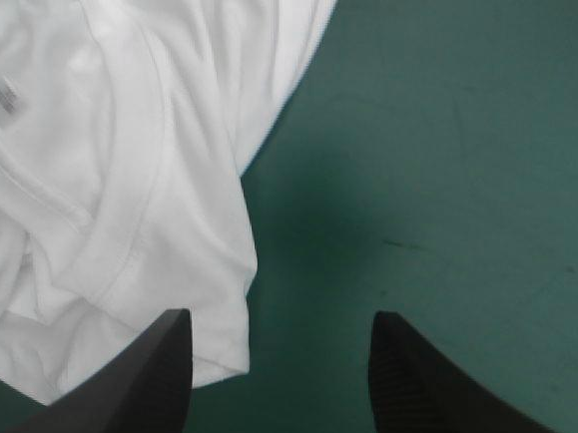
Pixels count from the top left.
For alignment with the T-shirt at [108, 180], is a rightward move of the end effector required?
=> No
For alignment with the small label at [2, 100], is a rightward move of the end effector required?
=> No
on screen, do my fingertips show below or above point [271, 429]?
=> The fingertips appear above point [271, 429] in the shot.
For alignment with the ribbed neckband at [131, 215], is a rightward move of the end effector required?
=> No
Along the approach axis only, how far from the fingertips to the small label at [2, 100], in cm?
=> Close to 9.1 cm.
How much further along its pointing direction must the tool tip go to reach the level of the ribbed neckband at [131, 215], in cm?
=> Approximately 9.6 cm.
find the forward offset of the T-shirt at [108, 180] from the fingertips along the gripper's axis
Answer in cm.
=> It's 9.8 cm.
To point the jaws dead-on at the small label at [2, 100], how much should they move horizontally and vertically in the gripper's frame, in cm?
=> It's 10.6 cm to the left and 4.8 cm up.
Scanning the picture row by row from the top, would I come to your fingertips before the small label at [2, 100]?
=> No.
